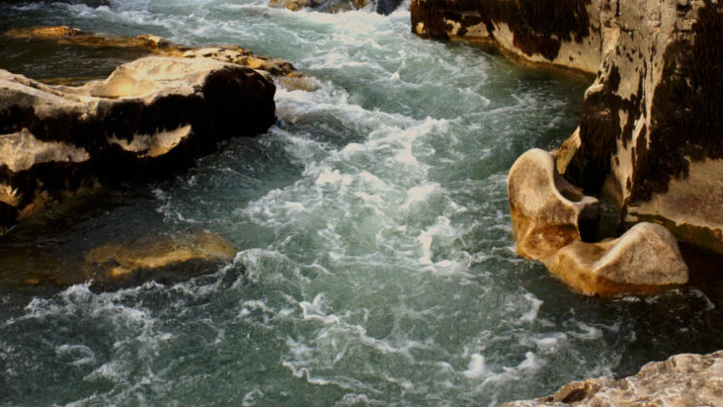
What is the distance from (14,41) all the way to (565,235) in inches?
356

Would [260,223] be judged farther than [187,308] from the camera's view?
Yes

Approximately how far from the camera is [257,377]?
535 centimetres

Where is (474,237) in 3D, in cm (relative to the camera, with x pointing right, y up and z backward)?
(90, -27, -720)

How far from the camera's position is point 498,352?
5694 mm

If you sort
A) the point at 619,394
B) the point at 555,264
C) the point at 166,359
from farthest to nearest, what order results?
the point at 555,264
the point at 166,359
the point at 619,394

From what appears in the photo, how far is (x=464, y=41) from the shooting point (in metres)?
13.3

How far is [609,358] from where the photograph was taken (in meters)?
5.68

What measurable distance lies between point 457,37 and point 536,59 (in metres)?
1.76

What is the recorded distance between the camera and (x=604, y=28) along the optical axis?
405 inches

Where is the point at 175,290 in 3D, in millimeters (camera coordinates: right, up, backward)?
(-1317, -617, -6209)

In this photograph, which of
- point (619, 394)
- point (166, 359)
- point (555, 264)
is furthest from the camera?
point (555, 264)

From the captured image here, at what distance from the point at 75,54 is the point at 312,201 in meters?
5.84

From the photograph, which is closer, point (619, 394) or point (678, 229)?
point (619, 394)

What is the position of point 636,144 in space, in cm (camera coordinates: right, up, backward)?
(219, 48, -727)

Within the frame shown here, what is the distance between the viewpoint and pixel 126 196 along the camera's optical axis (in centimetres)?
754

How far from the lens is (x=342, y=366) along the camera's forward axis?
5504 mm

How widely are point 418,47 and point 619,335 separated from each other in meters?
7.68

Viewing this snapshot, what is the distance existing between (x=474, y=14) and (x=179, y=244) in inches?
306

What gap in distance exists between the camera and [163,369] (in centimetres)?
538

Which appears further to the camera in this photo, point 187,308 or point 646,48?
point 646,48

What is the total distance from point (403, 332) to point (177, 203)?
2611 millimetres

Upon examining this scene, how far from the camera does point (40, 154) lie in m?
7.03
